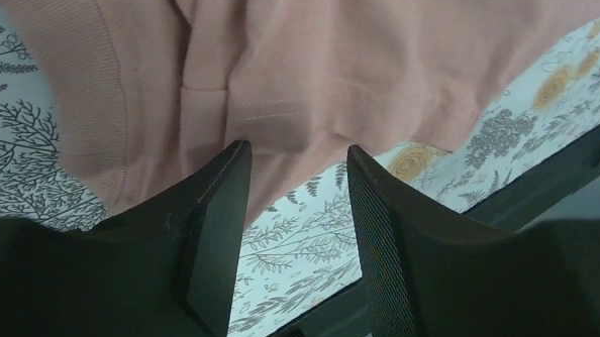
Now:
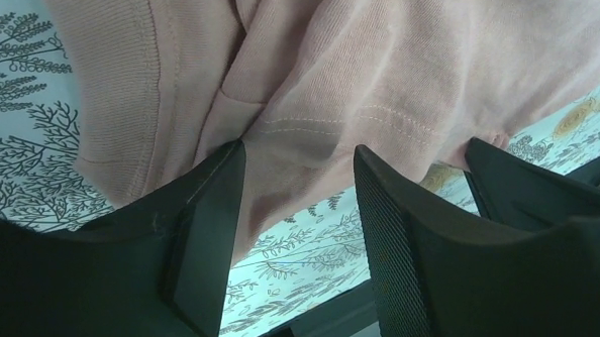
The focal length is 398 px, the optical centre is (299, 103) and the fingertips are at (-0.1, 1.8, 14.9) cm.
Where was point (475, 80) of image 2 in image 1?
[426, 46]
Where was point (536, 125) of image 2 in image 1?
[509, 95]
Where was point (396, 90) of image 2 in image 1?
[346, 60]
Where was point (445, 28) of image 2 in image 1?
out of view
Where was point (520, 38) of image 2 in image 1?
[459, 0]
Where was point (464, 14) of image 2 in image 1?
out of view
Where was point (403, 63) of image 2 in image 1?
[345, 31]
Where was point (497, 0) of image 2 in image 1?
out of view
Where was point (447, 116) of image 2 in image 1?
[403, 81]
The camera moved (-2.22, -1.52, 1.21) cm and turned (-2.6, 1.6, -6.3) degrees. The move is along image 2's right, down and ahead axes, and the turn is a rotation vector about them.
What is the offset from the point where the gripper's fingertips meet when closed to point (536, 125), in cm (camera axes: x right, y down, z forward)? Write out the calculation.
Same point in image 1: (509, 95)
Lens distortion: small
Without the rotation = (509, 95) rotated by (2.6, -1.6, 6.3) degrees = (496, 99)
Disparity in x = 496 - 536 = -40 px
Pixels from centre = 496 - 299 = 197 px
Depth = (focal length * move right - pixels from centre * move ahead) / disparity = (398 * (-2.22) - 197 * 1.21) / (-40) = (-883.56 - 238.37) / (-40) = -1121.93 / (-40) = 28.0 cm
Right of the camera ~ 17.0 cm
Down from the camera ~ 1.6 cm
Offset = (right, down, depth) - fingertips = (17.0, 1.6, 28.0) - (-0.1, 1.8, 14.9) = (17.1, -0.2, 13.1) cm
Between the fingers? no
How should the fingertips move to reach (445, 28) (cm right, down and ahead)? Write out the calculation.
Same point in image 1: out of view, so can't triangulate
Estimated depth ~ 13.1 cm
Right of the camera = (x - centre x) * depth / focal length = (445 - 299) * 13.1 / 398 = 4.8 cm
Down from the camera = (y - centre y) * depth / focal length = (28 - 103) * 13.1 / 398 = -2.5 cm
Offset = (right, down, depth) - fingertips = (4.8, -2.5, 13.1) - (-0.1, 1.8, 14.9) = (4.9, -4.3, -1.8) cm
Between the fingers? no
